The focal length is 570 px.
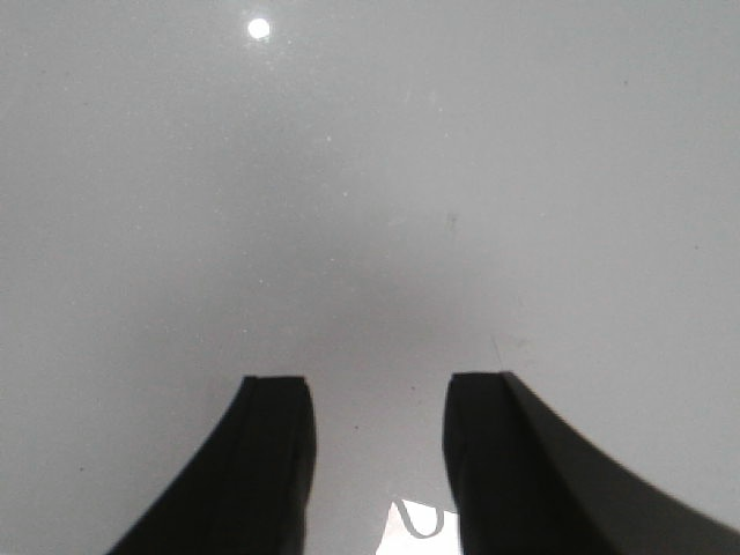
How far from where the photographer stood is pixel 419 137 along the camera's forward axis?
0.851ft

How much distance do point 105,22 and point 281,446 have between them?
24.8 cm

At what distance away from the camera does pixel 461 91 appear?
0.264m

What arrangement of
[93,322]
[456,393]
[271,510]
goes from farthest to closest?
[93,322]
[456,393]
[271,510]

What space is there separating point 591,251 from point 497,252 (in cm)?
4.2

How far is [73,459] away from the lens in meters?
0.229

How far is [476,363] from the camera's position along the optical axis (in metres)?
0.242

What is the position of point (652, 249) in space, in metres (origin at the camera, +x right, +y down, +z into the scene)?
(0.127, -0.007, 0.254)

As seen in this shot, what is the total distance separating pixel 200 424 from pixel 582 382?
0.525 feet

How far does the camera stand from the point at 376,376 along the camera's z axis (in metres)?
0.239

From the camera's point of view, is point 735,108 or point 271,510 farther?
point 735,108

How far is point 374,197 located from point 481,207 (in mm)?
48

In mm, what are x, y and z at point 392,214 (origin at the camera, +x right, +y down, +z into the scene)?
(12, -22, 252)

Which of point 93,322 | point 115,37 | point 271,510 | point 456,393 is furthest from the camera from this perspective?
point 115,37

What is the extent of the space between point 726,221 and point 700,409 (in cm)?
8.5

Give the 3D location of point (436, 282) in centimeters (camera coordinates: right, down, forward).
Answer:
(3.1, 0.8, 24.8)

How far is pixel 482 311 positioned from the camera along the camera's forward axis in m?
0.246

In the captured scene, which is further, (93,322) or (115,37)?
(115,37)

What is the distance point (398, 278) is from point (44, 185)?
159mm

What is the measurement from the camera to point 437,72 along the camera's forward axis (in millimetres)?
266

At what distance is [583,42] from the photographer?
27.1cm

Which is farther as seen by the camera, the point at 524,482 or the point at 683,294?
the point at 683,294

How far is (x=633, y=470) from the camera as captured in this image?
23.7 centimetres
